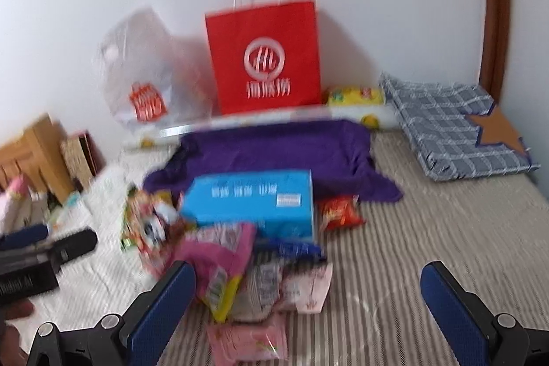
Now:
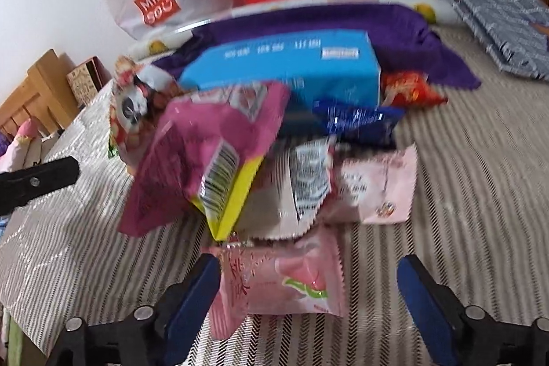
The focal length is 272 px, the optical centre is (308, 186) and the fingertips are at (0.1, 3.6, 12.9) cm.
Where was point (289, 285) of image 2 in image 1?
[258, 345]
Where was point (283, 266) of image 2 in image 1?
[254, 334]
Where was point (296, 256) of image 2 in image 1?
[261, 329]
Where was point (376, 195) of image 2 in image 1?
[306, 296]
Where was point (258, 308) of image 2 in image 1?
[242, 357]
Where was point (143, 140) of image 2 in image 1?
[162, 256]
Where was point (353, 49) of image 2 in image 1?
[297, 195]
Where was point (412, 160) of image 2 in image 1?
[329, 274]
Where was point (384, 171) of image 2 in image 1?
[312, 281]
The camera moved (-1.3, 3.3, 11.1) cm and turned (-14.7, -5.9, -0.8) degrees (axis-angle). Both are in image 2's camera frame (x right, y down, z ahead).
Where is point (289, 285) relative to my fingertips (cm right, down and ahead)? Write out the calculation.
In image 1: (258, 345)
Lens distortion: too large to triangulate
Depth ~ 11.0 cm
Right of the camera ~ -0.8 cm
Down from the camera ~ 4.2 cm
Offset = (right, down, depth) - fingertips = (-0.8, 4.2, 11.0) - (0.1, 3.6, 12.9) = (-0.9, 0.6, -1.9) cm
Between the fingers? yes
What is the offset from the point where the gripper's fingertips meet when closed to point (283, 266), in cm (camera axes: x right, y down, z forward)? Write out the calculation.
In image 1: (254, 334)
Lens distortion: too large to triangulate
Depth ~ 11.1 cm
Right of the camera ~ -1.1 cm
Down from the camera ~ 3.4 cm
Offset = (right, down, depth) - fingertips = (-1.1, 3.4, 11.1) - (0.1, 3.6, 12.9) = (-1.2, -0.2, -1.8) cm
Between the fingers? yes
